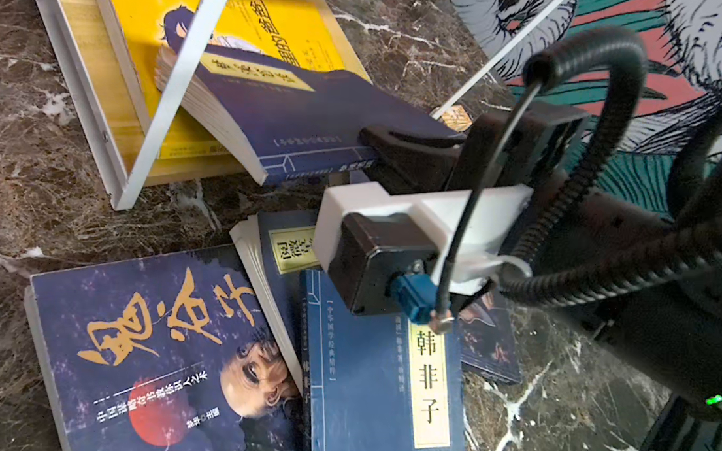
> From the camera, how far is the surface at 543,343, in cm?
Approximately 52.5 centimeters
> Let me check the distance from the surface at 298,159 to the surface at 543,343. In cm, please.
Approximately 39.8 centimeters
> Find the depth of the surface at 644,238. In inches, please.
Approximately 8.1 inches
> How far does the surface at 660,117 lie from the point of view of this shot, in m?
Approximately 0.782 meters
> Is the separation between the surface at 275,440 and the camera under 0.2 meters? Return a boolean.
False
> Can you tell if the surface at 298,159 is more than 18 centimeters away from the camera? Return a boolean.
True
